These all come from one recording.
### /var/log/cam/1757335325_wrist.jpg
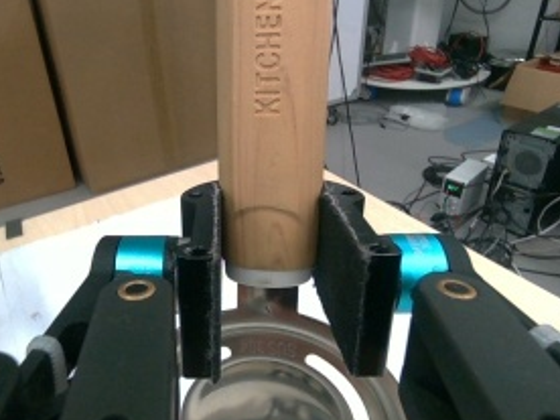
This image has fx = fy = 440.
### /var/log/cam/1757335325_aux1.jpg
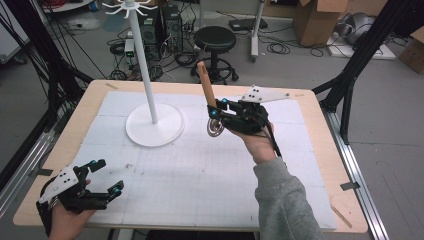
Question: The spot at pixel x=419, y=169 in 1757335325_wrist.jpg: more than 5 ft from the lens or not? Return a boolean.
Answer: True

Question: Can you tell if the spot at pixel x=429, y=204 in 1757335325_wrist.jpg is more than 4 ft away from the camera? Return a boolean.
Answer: True

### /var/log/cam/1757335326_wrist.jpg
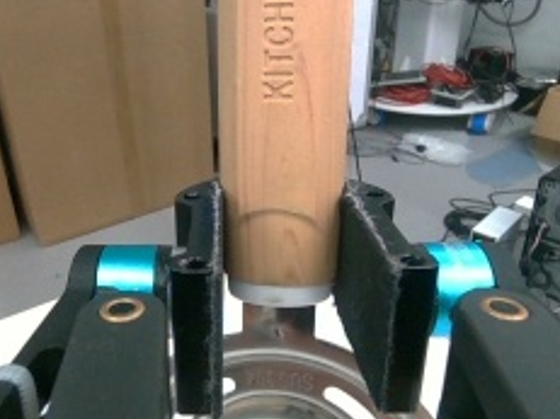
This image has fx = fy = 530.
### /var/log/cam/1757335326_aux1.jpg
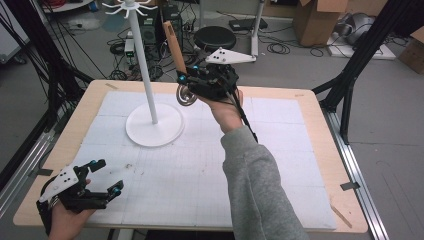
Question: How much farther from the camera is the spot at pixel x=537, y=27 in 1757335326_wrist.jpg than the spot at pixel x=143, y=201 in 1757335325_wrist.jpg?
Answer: 8.1 ft

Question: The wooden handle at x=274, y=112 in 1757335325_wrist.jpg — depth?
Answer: 0.3 ft

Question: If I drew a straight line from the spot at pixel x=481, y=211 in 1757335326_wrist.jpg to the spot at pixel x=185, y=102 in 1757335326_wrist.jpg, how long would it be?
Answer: 3.9 ft

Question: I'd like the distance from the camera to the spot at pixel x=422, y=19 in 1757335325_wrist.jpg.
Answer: 9.3 ft

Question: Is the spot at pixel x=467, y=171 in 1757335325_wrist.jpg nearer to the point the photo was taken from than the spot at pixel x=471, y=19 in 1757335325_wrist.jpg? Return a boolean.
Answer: True

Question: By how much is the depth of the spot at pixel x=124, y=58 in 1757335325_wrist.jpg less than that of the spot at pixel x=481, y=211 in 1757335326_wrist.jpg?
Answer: 1.2 ft

